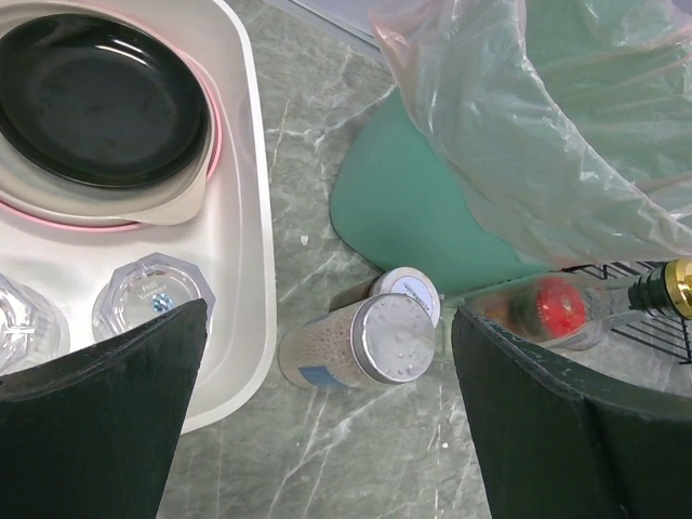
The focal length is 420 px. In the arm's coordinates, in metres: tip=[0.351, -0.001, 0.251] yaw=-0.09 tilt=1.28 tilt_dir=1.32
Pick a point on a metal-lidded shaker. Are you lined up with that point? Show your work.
Metal-lidded shaker: pixel (395, 341)
Going straight down, the gripper lands at: (200, 371)
Gap right in the image ≈ 0.089 m
Gap up in the image ≈ 0.011 m
Image right, in the arm's axes = (cos(yaw), sin(yaw)) = (cos(-0.09), sin(-0.09)) = (0.996, -0.090)
Image up, in the arm's axes = (-sin(yaw), cos(yaw)) = (0.090, 0.996)
Move = gap right · image right + gap up · image up = 0.089 · (0.996, -0.090) + 0.011 · (0.090, 0.996) = (0.090, 0.003) m
Target = tip + move = (0.351, -0.001) + (0.090, 0.003) = (0.441, 0.002) m
Length of the move = √(0.090² + 0.003²) = 0.090 m
Lined up (within 0.02 m)? 0.090 ≥ 0.02, so no
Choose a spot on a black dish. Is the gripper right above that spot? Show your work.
Black dish: pixel (103, 97)
Going straight down, the gripper lands at: (200, 371)
Gap right in the image ≈ -0.109 m
Gap up in the image ≈ 0.202 m
Image right, in the arm's axes = (cos(yaw), sin(yaw)) = (cos(-0.09), sin(-0.09)) = (0.996, -0.090)
Image up, in the arm's axes = (-sin(yaw), cos(yaw)) = (0.090, 0.996)
Move = gap right · image right + gap up · image up = -0.109 · (0.996, -0.090) + 0.202 · (0.090, 0.996) = (-0.090, 0.211) m
Target = tip + move = (0.351, -0.001) + (-0.090, 0.211) = (0.261, 0.210) m
Length of the move = √((-0.090)² + 0.211²) = 0.229 m
Lined up (within 0.02 m)? 0.229 ≥ 0.02, so no
